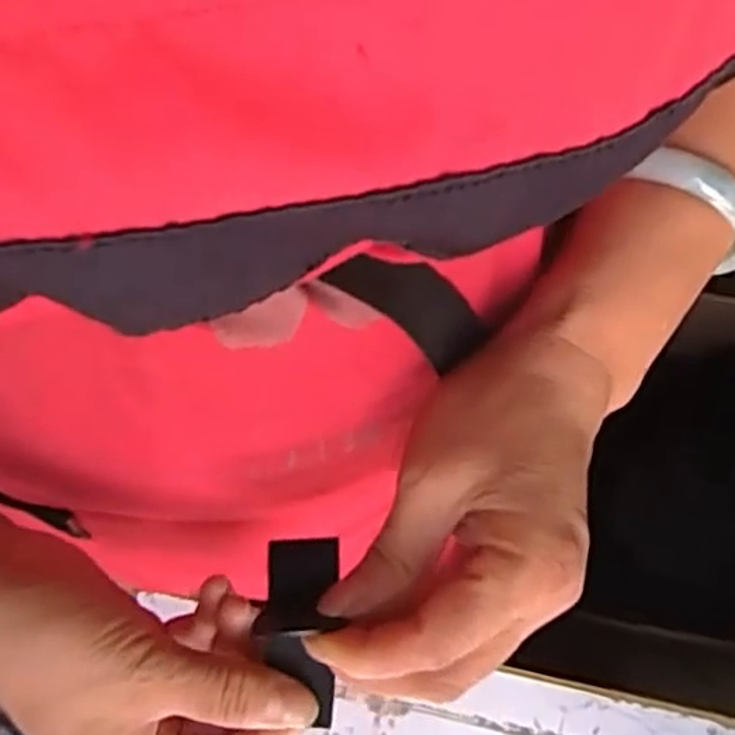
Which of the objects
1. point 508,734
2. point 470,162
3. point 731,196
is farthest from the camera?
point 508,734

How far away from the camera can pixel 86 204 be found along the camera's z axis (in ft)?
0.573

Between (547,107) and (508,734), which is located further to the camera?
(508,734)

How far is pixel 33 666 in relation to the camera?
0.271m

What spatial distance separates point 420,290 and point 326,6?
0.379ft

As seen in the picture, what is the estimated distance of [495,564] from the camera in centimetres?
26.1

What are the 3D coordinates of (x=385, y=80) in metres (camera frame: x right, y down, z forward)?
(0.004, -0.057, 0.187)

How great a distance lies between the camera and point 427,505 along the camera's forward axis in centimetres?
27.9

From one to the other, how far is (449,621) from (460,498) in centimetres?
3.8

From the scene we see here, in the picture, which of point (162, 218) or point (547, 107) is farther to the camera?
point (547, 107)

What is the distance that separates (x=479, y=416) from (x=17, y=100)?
0.557ft

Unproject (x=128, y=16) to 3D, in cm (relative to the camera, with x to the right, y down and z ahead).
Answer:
(-4.3, -6.2, 16.4)

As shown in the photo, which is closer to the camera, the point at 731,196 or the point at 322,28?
the point at 322,28

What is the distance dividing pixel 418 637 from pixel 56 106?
0.176 metres

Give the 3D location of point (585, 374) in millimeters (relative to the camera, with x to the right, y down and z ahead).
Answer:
(72, 3, 297)

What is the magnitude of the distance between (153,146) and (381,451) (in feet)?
0.594

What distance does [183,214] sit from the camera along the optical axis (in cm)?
18.2

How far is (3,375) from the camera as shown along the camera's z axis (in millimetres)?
272

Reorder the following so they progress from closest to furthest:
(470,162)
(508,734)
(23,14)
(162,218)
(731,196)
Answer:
(23,14), (162,218), (470,162), (731,196), (508,734)

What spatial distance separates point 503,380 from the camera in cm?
29.1

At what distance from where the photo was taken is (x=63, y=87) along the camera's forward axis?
16.4cm

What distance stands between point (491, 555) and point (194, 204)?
14.0cm

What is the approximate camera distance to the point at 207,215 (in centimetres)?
18.4
